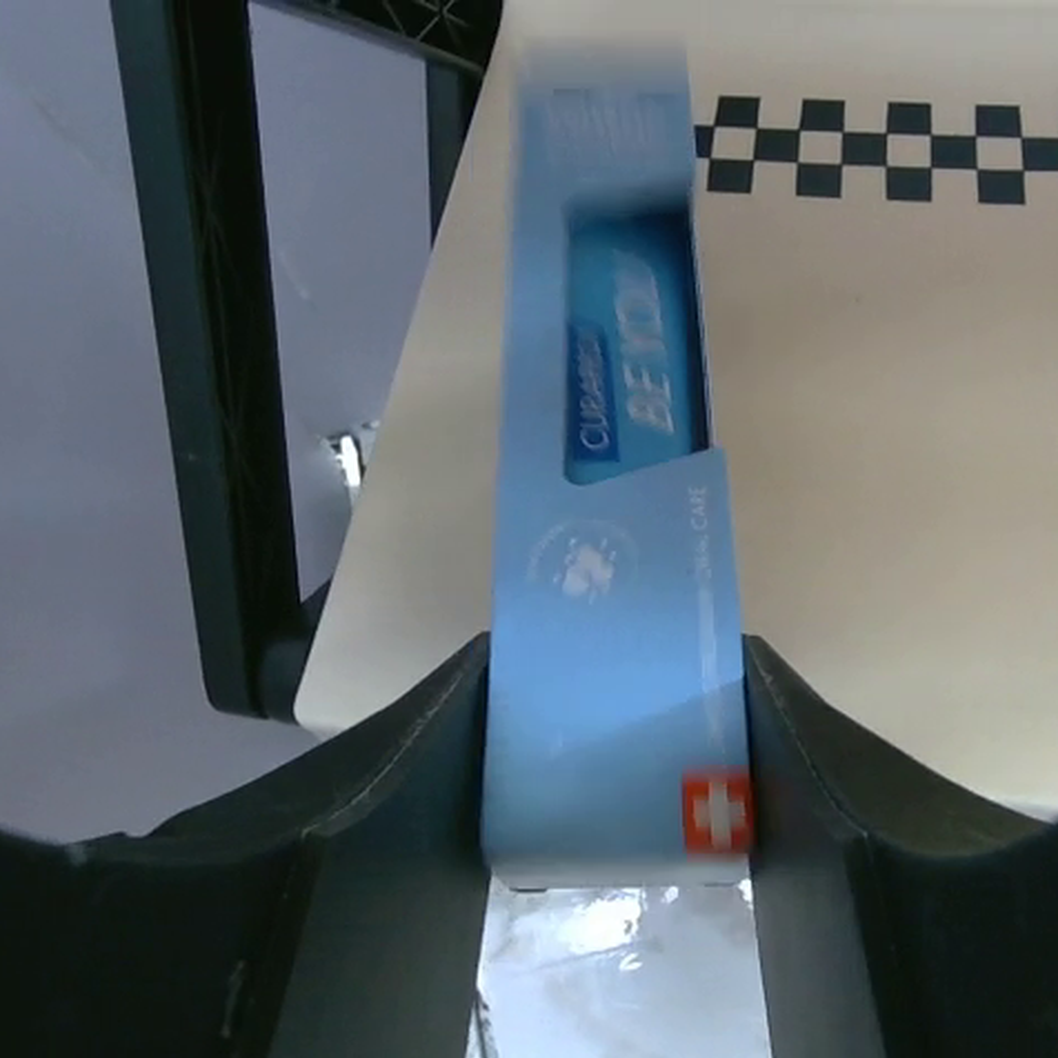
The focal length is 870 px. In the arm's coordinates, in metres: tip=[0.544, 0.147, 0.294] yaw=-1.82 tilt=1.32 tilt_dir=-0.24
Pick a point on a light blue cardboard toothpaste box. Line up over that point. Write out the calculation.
Light blue cardboard toothpaste box: pixel (614, 765)
Spot straight below the gripper: (620, 653)
Error right in the image ≈ 0.002 m
Error up in the image ≈ -0.023 m
Image right, in the arm's axes = (cos(yaw), sin(yaw)) = (cos(-1.82), sin(-1.82)) = (-0.247, -0.969)
Image up, in the arm's axes = (-sin(yaw), cos(yaw)) = (0.969, -0.247)
Move = error right × image right + error up × image up = 0.002 × (-0.247, -0.969) + (-0.023) × (0.969, -0.247) = (-0.023, 0.004) m
Target = tip + move = (0.544, 0.147) + (-0.023, 0.004) = (0.521, 0.151) m
Distance to move = √((-0.023)² + 0.004²) = 0.023 m
Lined up to begin with (within 0.02 m)? 0.023 ≥ 0.02, so no
